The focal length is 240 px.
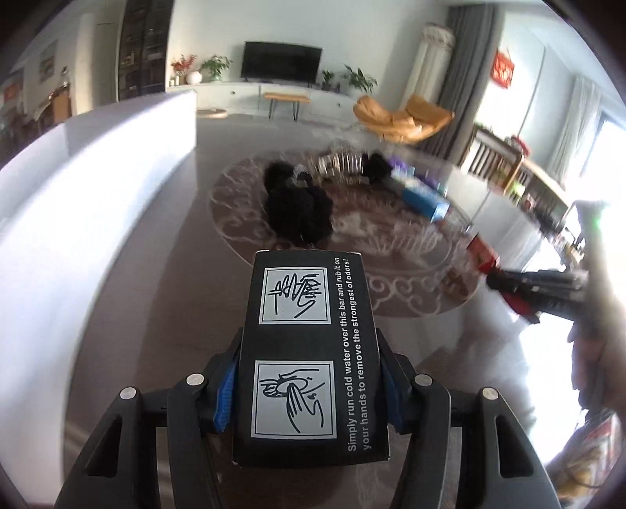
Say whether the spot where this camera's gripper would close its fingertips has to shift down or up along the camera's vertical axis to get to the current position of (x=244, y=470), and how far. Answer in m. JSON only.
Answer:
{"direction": "down", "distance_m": 0.066}

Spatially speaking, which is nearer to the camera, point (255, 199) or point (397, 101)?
point (255, 199)

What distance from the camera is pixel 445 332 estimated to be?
171 millimetres

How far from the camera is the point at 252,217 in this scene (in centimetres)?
22.1

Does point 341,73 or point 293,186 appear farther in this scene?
point 341,73

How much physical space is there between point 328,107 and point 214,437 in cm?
288.4

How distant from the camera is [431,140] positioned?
2106mm

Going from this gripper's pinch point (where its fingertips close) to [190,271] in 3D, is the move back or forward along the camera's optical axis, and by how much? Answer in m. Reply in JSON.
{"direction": "forward", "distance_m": 0.037}

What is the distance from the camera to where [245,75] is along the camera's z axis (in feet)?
6.65

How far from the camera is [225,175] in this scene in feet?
0.88

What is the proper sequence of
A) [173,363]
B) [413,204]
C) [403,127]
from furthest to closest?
1. [403,127]
2. [413,204]
3. [173,363]

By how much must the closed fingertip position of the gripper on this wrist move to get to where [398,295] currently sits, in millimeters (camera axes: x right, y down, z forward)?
(75, -16, 58)

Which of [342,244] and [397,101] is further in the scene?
[397,101]

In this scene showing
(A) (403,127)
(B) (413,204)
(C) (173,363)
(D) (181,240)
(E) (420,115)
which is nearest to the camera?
(C) (173,363)

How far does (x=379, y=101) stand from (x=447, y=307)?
302.2cm

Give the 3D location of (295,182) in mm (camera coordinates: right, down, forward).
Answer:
(-10, -81, 209)

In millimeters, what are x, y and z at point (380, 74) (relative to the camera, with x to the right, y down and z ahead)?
(868, -2302, 2028)

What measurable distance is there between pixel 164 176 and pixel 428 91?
114.12 inches

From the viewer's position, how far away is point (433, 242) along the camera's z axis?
9.99 inches

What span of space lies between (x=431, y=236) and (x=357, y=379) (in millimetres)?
235

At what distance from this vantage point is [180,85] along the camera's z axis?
1.91 m

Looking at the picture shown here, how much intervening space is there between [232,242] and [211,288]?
5.0 cm

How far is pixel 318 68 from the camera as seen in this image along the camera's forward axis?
200.4 centimetres

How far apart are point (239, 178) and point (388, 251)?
18.9 cm

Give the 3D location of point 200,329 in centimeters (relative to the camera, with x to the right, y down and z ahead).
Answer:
(-6.7, 3.6, 13.9)

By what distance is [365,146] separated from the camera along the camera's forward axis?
457 mm

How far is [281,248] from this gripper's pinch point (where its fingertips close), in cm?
9.1
